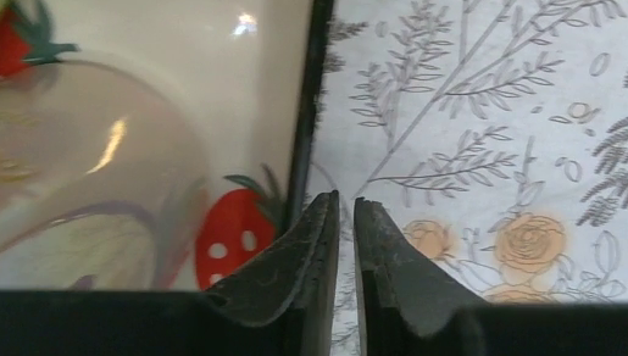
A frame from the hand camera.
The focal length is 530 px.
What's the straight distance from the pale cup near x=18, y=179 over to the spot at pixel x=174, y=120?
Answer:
Around 0.058 m.
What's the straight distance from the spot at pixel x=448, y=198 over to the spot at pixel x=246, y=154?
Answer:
Around 0.075 m.
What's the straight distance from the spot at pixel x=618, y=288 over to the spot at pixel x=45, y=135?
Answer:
Around 0.213 m.
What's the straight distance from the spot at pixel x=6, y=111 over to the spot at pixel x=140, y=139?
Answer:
Around 0.037 m.
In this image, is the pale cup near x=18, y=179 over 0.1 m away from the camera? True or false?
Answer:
True.
